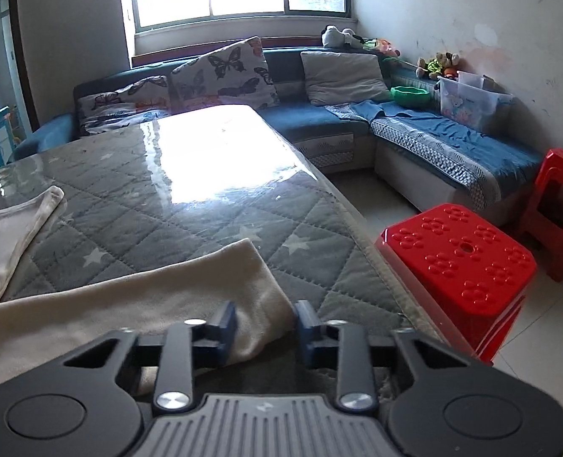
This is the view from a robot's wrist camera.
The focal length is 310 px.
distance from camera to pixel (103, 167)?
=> 37.2 centimeters from the camera.
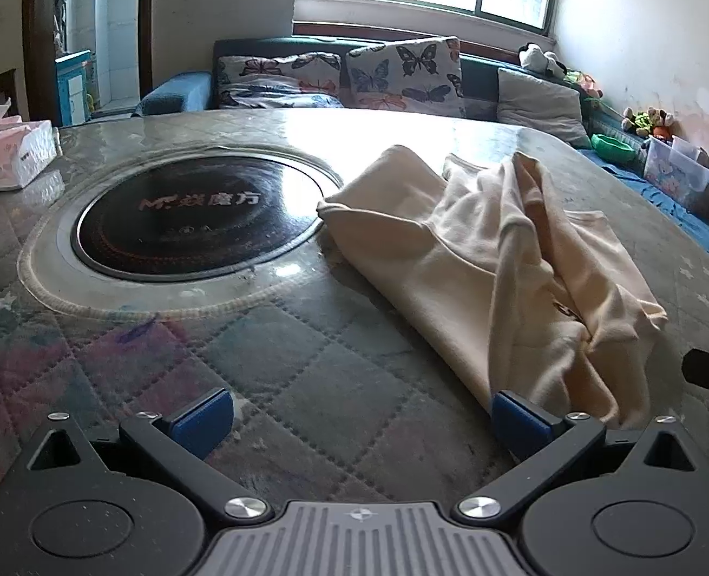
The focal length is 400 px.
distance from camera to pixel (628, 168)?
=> 176.6 centimeters from the camera.
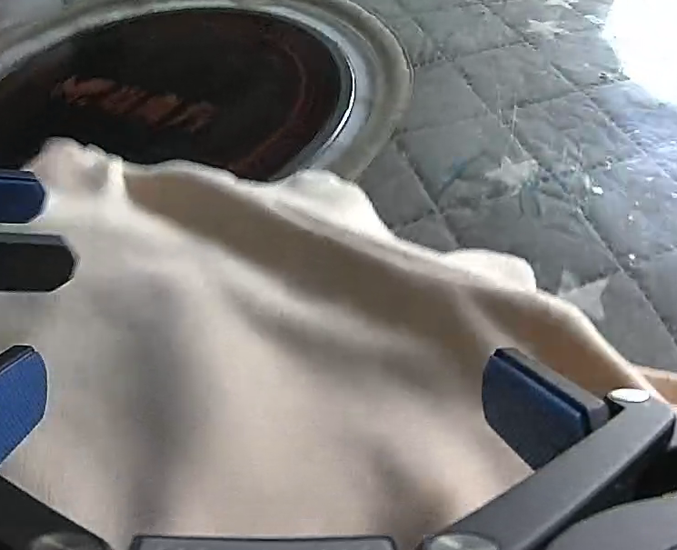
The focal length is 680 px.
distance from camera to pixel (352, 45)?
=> 35.7 centimeters from the camera.
